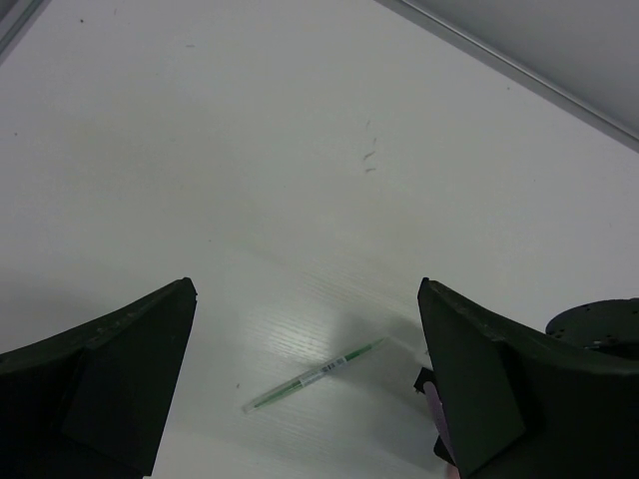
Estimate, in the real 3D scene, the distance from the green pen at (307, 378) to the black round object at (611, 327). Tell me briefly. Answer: approx 10 inches
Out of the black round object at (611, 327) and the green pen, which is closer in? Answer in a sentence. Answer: The black round object is closer to the camera.
